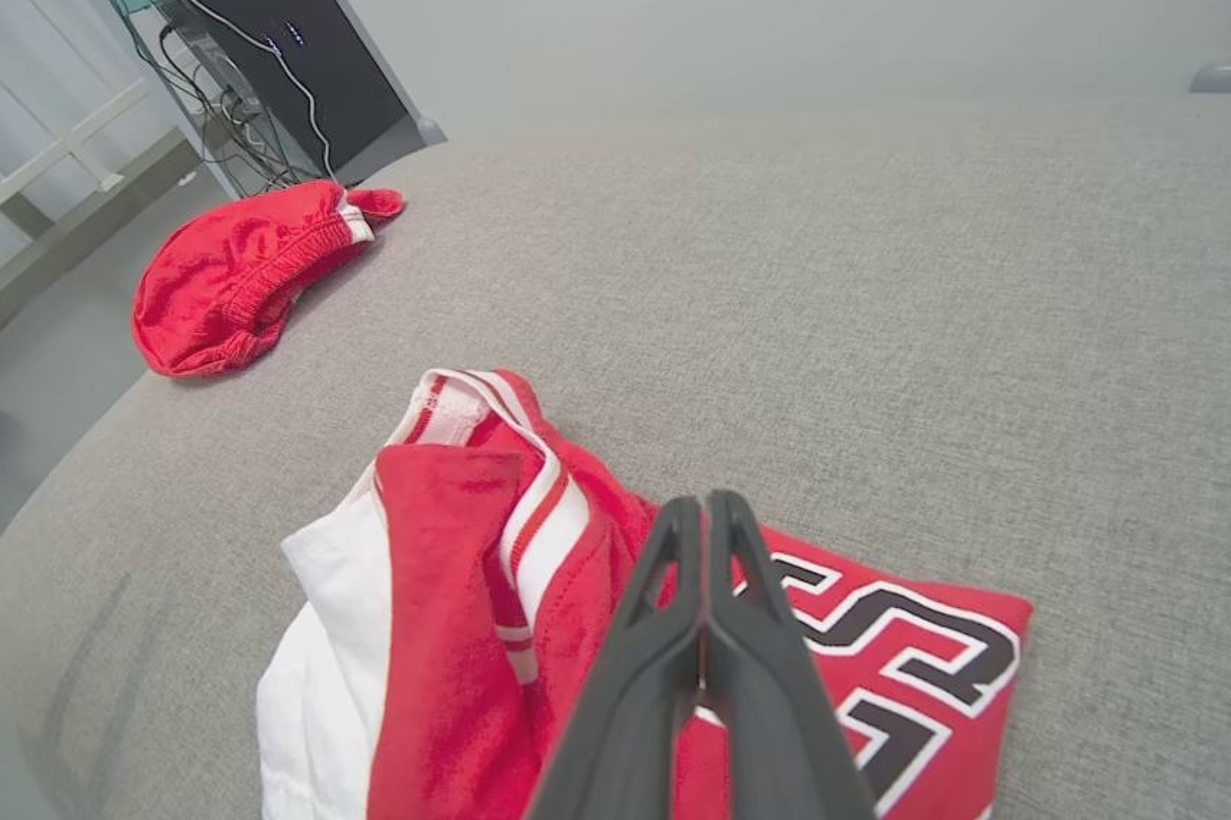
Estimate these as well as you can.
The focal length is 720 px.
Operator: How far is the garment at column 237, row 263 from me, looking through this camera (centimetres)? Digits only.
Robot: 44.0
